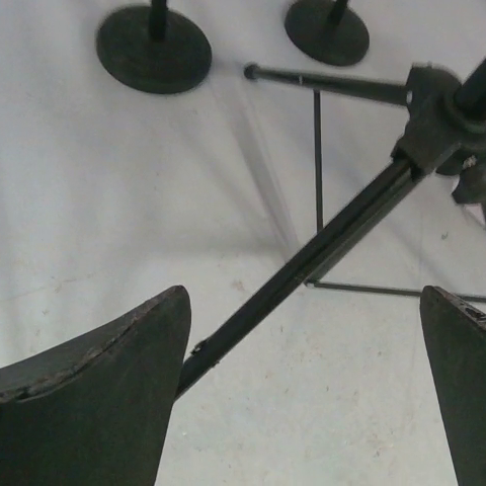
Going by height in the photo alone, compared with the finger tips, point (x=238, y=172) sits higher.
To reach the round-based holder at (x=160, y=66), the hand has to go left.
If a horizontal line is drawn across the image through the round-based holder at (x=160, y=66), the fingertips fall below it.
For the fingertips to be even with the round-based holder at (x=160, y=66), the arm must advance 32.9 centimeters.
